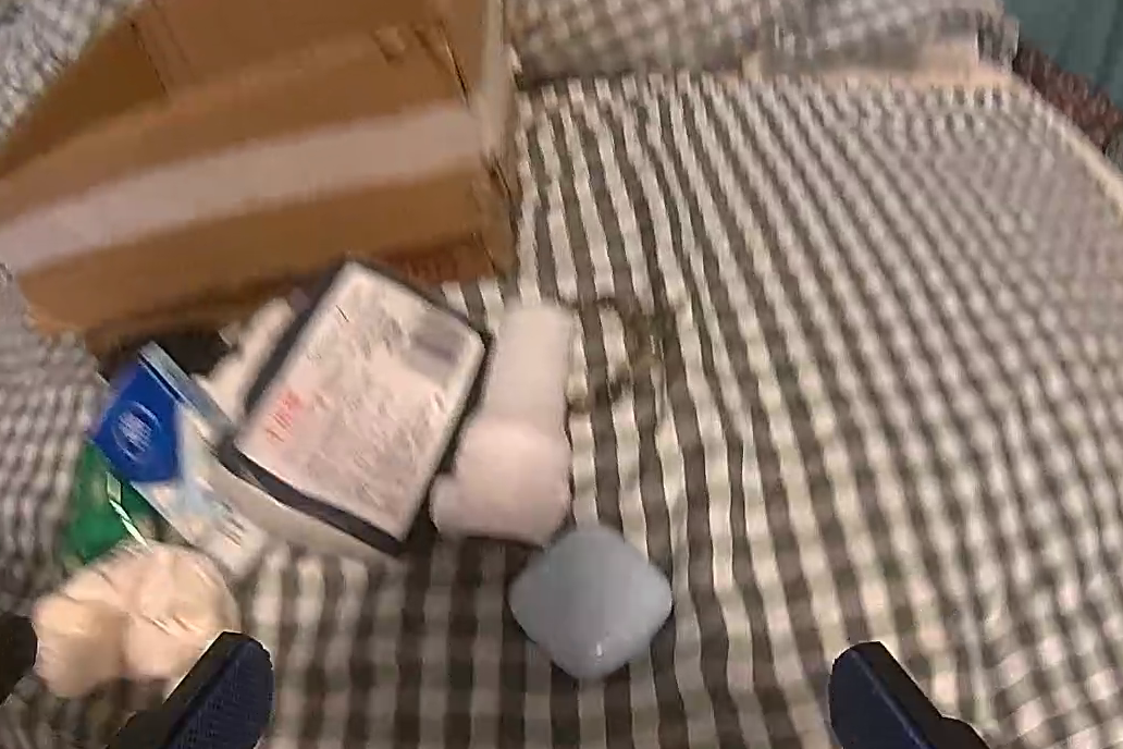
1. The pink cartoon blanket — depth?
No pink cartoon blanket in view, so I can't say.
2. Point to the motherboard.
This photo doesn't show any motherboard.
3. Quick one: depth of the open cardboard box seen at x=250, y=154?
Somewhere near 0.233 meters.
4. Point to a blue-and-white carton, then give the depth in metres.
x=152, y=426, 0.232 meters
